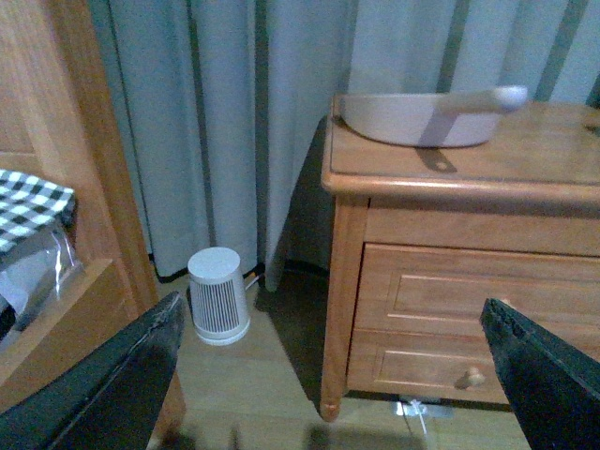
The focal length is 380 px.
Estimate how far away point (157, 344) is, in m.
0.085
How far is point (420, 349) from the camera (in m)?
0.538
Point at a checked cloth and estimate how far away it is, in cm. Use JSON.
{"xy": [33, 201], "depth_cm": 37.7}
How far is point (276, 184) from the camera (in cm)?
79.0
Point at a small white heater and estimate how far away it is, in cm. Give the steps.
Pixel: (217, 293)
Edge pixels: (210, 248), (225, 344)
Apparent size = sqrt((225 - 210)**2 + (344 - 248)**2) = 97 px
True size ~ 21.4 cm
Distance = focal length * true size / apparent size = 380 * 21.4 / 97 = 83.8 cm
